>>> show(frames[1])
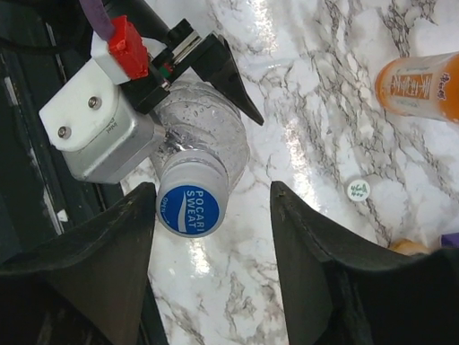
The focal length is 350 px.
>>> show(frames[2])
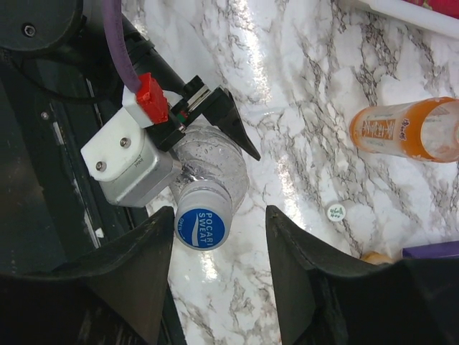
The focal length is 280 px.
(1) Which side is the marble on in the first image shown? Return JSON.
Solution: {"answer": "right"}
